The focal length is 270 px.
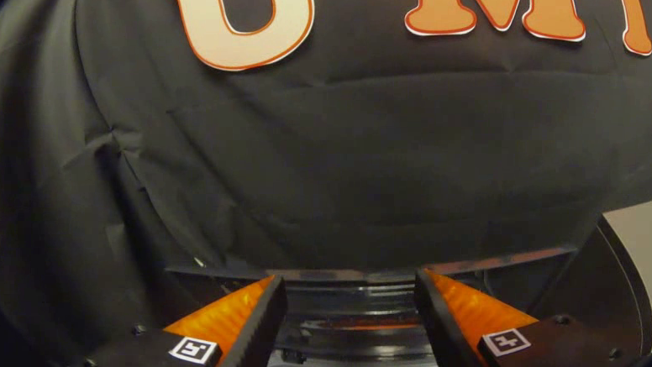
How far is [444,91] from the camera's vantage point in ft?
1.366

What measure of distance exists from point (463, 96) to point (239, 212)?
0.615 m

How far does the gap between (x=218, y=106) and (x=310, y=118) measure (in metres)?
0.205

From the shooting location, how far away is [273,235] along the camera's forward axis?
726 mm

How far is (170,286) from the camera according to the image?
65.2 cm

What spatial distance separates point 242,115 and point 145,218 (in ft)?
1.323

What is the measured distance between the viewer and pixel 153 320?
1.824ft

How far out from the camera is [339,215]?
2.068 ft

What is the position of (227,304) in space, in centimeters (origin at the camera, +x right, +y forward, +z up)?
(-4.9, 11.4, -6.9)

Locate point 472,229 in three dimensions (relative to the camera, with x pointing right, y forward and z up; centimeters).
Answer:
(35.2, 58.0, -13.6)

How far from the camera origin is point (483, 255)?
24.60 inches

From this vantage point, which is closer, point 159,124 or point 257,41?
point 257,41

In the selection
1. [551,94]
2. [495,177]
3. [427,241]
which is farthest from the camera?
[427,241]

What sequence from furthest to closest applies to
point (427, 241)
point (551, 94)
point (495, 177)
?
point (427, 241) > point (495, 177) > point (551, 94)

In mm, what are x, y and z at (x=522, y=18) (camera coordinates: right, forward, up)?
(340, 285, 329)

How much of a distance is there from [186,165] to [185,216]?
15.6 centimetres

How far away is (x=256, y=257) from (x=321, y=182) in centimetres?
37.6

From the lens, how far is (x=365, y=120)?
0.482 metres

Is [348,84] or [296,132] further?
[296,132]

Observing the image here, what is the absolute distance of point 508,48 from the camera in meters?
0.333

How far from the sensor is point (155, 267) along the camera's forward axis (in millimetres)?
611

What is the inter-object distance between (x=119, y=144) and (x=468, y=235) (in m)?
0.881
